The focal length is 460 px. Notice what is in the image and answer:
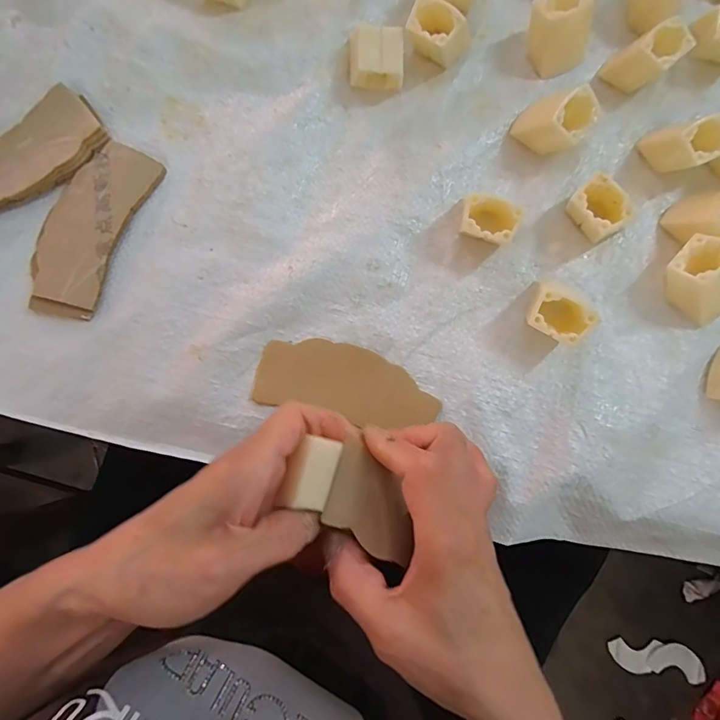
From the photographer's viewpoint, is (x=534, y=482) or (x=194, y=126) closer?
(x=534, y=482)

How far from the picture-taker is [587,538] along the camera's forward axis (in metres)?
0.298

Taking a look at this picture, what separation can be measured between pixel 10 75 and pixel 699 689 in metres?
1.368

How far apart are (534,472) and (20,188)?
375 millimetres

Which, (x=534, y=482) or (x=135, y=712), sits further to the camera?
(x=534, y=482)

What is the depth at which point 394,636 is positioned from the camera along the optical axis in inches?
7.45

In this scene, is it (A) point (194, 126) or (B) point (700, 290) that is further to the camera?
(A) point (194, 126)

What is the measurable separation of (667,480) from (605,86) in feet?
0.912

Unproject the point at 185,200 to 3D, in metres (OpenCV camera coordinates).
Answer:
(-0.118, -0.107, 0.310)

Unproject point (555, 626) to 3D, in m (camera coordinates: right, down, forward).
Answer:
(0.195, 0.265, 0.460)

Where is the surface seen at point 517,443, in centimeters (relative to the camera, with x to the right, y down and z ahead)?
(9.7, 5.1, 28.6)

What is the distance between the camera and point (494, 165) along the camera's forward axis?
31.9 centimetres

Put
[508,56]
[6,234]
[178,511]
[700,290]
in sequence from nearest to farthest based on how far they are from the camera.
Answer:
[178,511] < [700,290] < [6,234] < [508,56]

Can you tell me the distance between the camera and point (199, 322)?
0.295 meters

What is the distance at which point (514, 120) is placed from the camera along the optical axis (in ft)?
1.053

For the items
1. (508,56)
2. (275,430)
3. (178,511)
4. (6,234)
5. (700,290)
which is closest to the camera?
(178,511)

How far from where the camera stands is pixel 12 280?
0.300 metres

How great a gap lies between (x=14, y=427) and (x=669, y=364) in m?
1.195

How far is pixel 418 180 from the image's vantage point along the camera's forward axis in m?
0.312

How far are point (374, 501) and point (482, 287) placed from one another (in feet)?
0.527

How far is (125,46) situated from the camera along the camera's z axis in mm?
321

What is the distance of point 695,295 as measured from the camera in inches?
10.90

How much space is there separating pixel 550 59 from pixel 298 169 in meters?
0.195
